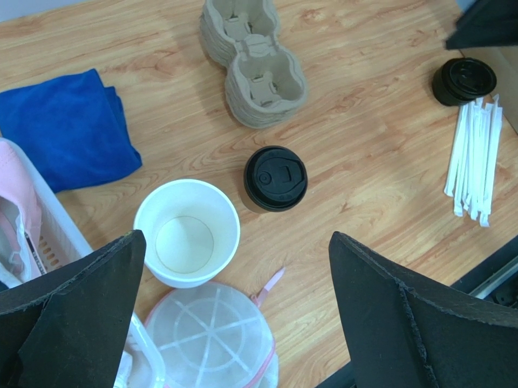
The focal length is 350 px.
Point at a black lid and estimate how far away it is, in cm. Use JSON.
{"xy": [275, 178], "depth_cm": 45.6}
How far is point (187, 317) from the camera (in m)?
0.445
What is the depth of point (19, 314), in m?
0.065
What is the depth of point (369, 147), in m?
0.626
